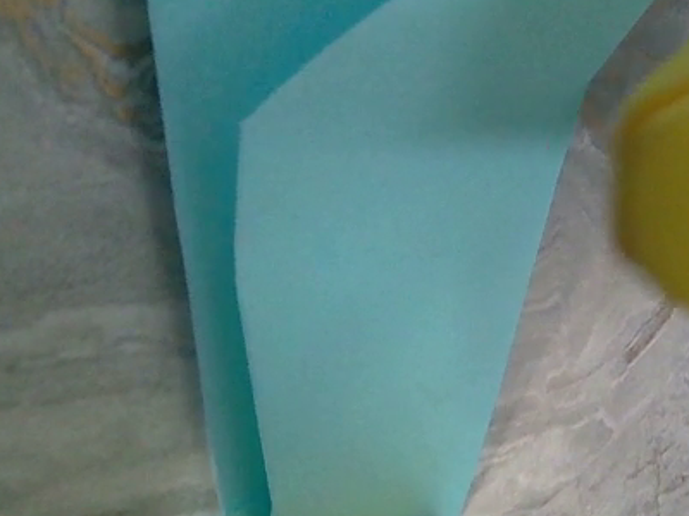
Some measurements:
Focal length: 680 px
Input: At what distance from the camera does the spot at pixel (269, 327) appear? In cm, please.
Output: The camera is 7.2 cm from the spot at pixel (269, 327).
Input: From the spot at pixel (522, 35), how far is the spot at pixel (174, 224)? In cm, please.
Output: I'd say 5.2 cm.
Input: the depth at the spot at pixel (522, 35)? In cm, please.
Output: Its depth is about 8.9 cm.
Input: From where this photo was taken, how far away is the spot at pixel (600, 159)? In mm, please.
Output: 106 mm.
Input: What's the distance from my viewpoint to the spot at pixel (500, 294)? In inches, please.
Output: 3.7 in from the camera.
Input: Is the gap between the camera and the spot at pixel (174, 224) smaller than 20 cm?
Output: Yes
